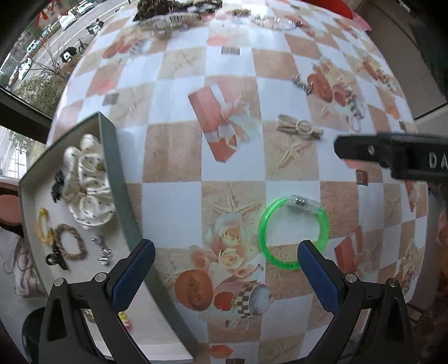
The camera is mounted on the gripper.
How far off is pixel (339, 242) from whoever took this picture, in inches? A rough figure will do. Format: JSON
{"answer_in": 7}
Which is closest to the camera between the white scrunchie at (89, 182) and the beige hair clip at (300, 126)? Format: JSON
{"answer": "white scrunchie"}
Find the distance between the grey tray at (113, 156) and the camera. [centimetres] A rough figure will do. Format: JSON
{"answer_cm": 15}
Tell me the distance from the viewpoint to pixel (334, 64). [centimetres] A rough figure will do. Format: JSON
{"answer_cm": 19}
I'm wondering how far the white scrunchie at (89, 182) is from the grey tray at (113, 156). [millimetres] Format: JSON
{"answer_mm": 37}
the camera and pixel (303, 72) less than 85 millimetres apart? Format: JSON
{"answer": false}
